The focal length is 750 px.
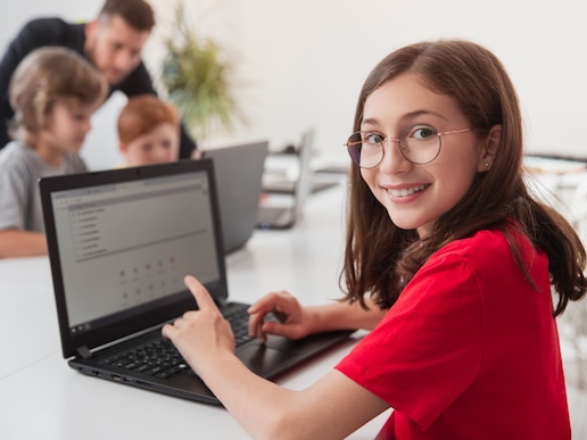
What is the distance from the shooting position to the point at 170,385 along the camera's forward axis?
1.05m

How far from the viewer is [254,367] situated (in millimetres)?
1139

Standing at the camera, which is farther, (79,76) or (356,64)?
(356,64)

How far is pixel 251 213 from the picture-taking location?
207 centimetres

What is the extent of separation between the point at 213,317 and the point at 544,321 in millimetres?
483

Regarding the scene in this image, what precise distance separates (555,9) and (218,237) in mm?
3572

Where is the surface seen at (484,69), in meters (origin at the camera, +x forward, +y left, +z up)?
(0.97, -0.25, 0.19)

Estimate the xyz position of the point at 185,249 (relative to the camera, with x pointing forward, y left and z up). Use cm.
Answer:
(137, 20, -5)

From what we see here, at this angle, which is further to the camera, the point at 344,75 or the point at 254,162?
the point at 344,75

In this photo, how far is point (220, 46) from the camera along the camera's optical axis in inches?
202

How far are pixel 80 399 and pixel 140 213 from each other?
36 centimetres

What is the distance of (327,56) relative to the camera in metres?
5.01

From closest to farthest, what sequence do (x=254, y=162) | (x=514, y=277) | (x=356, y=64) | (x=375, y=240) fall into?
1. (x=514, y=277)
2. (x=375, y=240)
3. (x=254, y=162)
4. (x=356, y=64)

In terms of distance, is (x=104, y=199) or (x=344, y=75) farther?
(x=344, y=75)

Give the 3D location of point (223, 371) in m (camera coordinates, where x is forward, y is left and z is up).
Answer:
(1.01, 0.09, -0.20)

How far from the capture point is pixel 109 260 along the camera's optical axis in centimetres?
122

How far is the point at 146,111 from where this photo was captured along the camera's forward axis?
2.45 m

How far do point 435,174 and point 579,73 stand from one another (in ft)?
12.3

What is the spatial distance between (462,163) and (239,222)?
109 centimetres

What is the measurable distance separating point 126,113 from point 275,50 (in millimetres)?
2863

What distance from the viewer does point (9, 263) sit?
1.89m

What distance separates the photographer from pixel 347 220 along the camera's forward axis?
123 cm

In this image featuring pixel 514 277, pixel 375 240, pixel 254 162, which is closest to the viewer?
pixel 514 277
